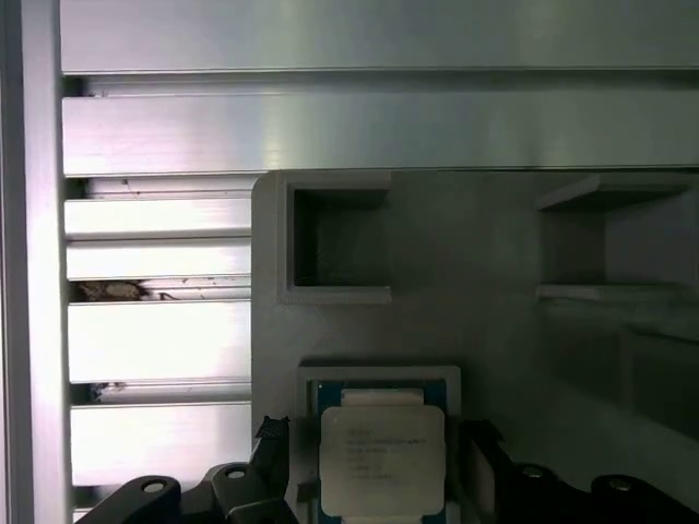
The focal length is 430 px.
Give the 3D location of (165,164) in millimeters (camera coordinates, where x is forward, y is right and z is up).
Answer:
(166, -71, 40)

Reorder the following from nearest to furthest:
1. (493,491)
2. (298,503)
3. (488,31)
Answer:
(493,491) → (298,503) → (488,31)

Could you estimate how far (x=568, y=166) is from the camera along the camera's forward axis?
0.17 m

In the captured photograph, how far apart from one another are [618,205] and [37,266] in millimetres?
216

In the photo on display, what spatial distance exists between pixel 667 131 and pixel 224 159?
0.579ft

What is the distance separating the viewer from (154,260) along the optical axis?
167 mm

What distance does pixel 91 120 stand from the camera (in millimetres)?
165

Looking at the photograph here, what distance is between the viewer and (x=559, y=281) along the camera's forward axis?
164 mm

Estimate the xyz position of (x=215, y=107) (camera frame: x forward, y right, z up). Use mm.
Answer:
(166, -52, 62)

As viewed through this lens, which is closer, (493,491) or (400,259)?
(493,491)

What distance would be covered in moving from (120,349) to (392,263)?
0.360ft

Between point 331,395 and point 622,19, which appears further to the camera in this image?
point 622,19

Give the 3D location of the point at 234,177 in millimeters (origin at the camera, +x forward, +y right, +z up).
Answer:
(168, -45, 35)

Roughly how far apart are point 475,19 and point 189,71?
11.4cm

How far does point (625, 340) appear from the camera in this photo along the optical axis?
0.17 meters

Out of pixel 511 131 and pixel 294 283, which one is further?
pixel 511 131

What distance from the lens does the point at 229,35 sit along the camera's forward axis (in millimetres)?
167

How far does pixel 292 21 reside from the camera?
6.58 inches

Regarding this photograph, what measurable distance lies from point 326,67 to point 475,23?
0.06m

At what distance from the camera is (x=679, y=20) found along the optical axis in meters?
0.17

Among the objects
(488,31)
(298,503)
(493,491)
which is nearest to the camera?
(493,491)

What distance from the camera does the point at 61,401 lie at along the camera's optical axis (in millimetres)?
166

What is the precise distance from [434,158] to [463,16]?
0.06 m
